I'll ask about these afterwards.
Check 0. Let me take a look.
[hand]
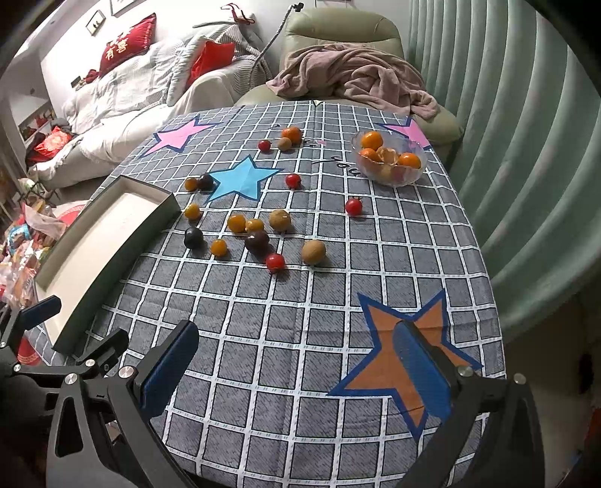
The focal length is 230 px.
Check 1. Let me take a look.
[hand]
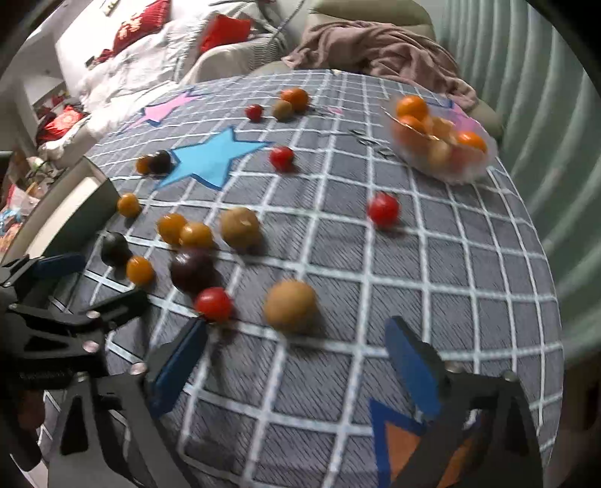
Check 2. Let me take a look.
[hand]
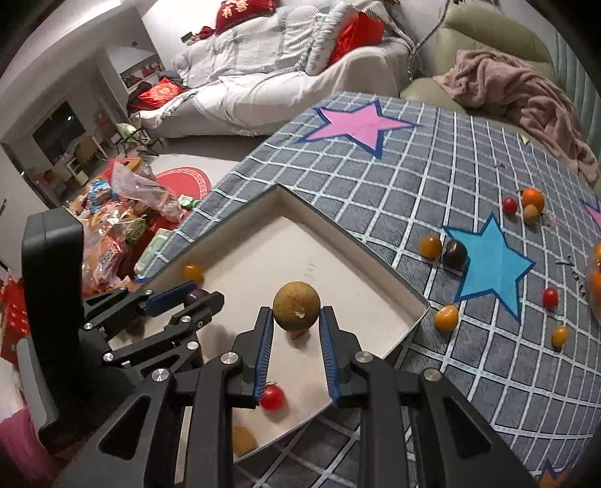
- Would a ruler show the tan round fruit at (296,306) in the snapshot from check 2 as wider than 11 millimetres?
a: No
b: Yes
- b
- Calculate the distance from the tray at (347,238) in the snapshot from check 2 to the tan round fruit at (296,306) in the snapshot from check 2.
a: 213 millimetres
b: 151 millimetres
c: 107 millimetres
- c
